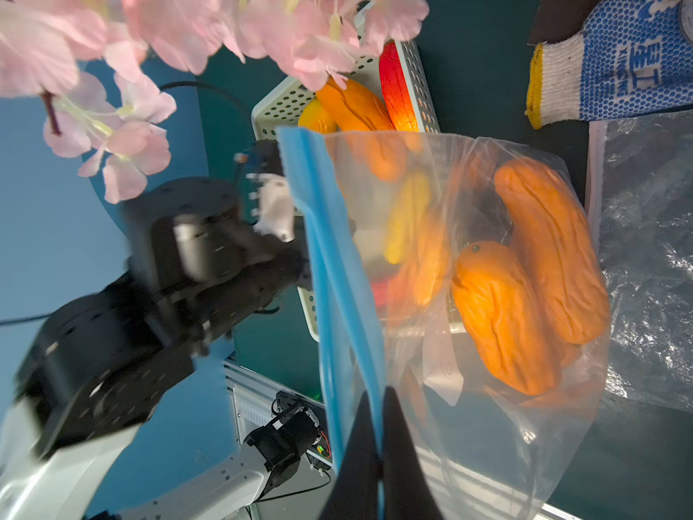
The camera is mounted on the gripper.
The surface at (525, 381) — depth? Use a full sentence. Measured from the camera, the surface at (525, 381) is 22.9 centimeters away.
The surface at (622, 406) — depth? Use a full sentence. Measured from the camera, the surface at (622, 406) is 29.1 centimeters away.
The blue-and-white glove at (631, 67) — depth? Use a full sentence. Measured from the camera, the blue-and-white glove at (631, 67) is 22.3 centimeters away.
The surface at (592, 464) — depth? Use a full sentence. Measured from the camera, the surface at (592, 464) is 32.2 centimeters away.
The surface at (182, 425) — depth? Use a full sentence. Measured from the camera, the surface at (182, 425) is 74.9 centimeters away.
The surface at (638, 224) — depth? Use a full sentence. Measured from the camera, the surface at (638, 224) is 25.1 centimeters away.
